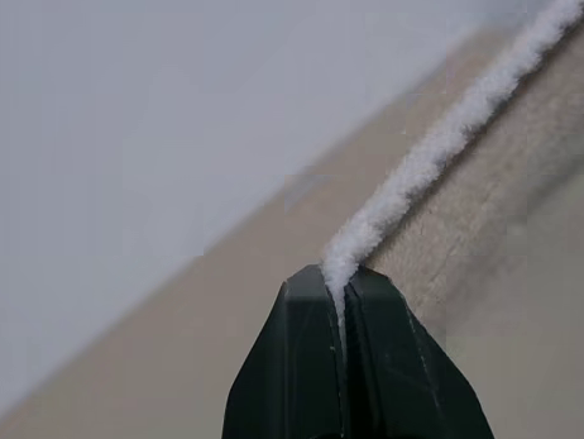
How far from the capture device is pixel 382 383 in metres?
0.063

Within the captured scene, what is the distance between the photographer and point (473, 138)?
0.106 metres

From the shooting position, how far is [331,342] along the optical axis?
0.226 feet

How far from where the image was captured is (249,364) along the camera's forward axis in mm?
68

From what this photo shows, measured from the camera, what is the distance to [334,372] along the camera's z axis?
0.210 feet

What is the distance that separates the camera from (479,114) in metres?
0.108

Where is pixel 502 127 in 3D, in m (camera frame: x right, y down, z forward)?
(0.046, -0.020, 0.109)

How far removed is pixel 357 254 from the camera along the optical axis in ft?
0.300

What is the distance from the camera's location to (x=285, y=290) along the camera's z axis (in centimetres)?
8.1

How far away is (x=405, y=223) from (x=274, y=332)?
4.1 centimetres

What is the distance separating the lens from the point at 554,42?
4.50 inches

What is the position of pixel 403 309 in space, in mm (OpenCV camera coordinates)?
(17, 14, 76)

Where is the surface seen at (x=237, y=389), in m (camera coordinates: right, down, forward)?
(-0.007, 0.023, 0.065)

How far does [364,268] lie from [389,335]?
23mm
